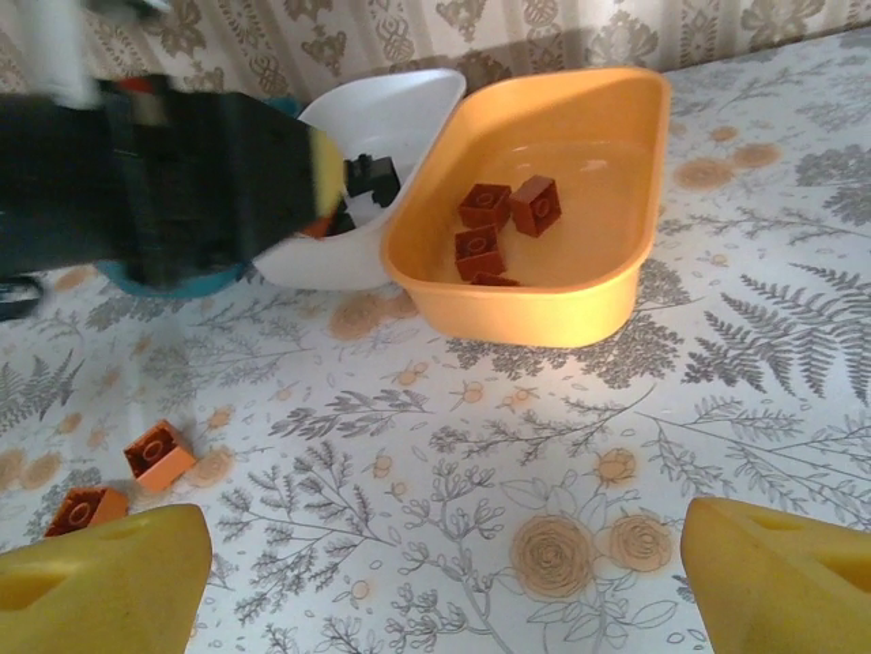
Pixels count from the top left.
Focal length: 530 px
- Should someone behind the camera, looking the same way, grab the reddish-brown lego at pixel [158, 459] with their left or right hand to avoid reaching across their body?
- Left
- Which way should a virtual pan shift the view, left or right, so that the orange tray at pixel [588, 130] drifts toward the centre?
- Right
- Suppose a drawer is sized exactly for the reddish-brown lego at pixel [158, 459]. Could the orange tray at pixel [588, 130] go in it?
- No
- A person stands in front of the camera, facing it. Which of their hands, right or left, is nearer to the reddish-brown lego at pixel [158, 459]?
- Right
